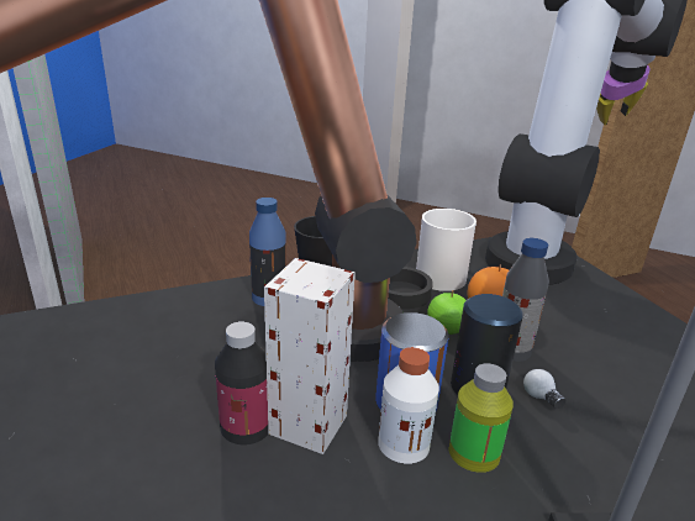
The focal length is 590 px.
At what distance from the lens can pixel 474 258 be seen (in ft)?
3.494

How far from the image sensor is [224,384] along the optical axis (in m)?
0.607

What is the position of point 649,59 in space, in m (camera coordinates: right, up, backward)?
(0.565, 0.375, -1.172)

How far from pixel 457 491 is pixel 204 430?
11.15 inches

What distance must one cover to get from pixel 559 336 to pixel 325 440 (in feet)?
1.335

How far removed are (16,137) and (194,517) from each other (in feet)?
5.319

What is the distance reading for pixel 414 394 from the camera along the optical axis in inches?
23.40

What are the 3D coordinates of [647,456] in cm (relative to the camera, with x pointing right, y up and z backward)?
(22.7, -14.9, -46.4)

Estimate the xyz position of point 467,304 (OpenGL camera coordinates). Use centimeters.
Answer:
(13.8, -5.2, -69.5)

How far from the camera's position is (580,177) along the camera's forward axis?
900 millimetres

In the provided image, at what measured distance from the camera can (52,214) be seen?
2.029m

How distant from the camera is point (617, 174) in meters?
2.404

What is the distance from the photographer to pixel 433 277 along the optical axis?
954 mm

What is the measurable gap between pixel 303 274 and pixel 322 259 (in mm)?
326

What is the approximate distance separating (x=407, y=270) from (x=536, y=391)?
311 millimetres

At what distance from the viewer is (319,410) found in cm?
60.9

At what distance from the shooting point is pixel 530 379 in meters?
0.728
